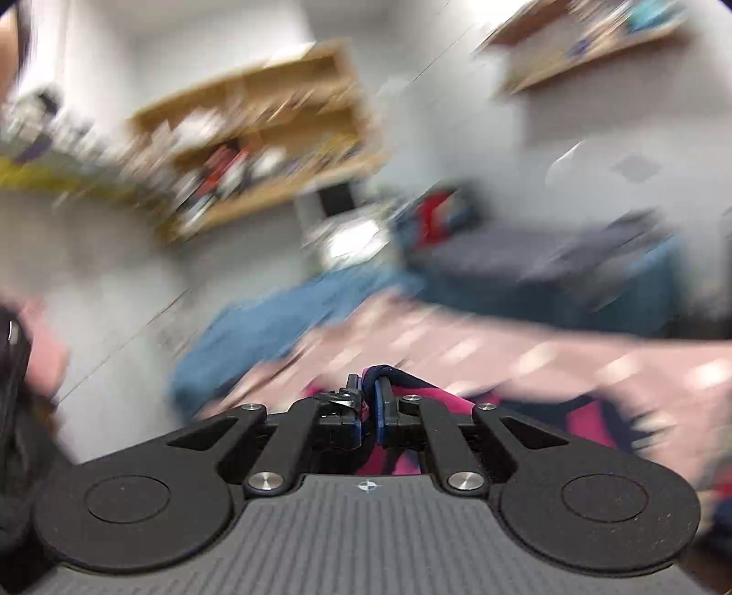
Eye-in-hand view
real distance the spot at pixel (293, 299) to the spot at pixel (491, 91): 1.67 m
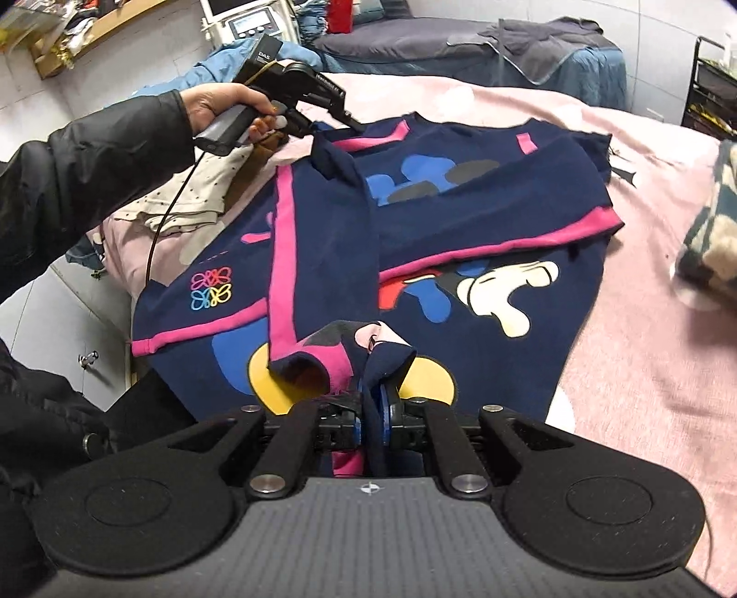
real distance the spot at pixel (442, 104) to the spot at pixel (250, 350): 0.51 m
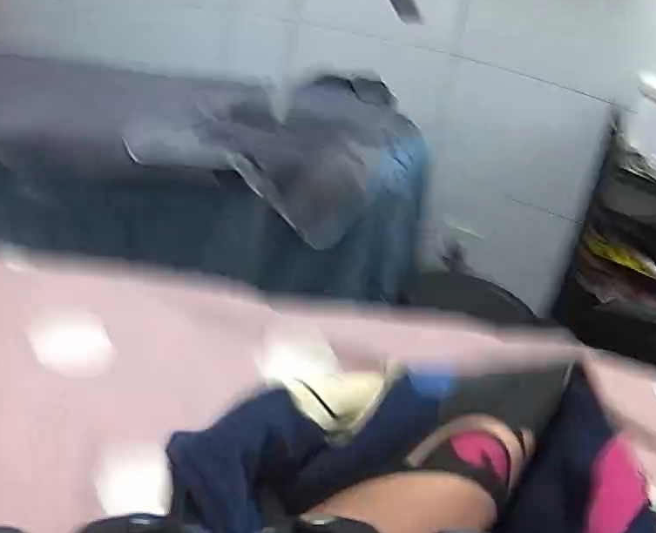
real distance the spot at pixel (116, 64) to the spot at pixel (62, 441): 1.44 m
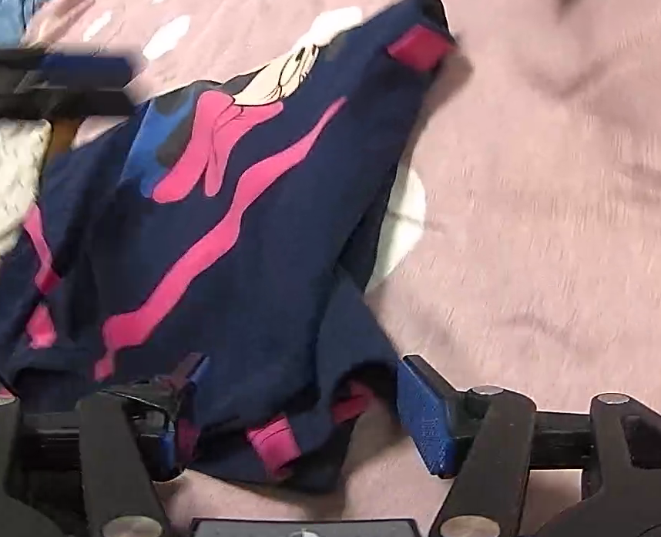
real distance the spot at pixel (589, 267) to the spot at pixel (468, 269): 0.04 m
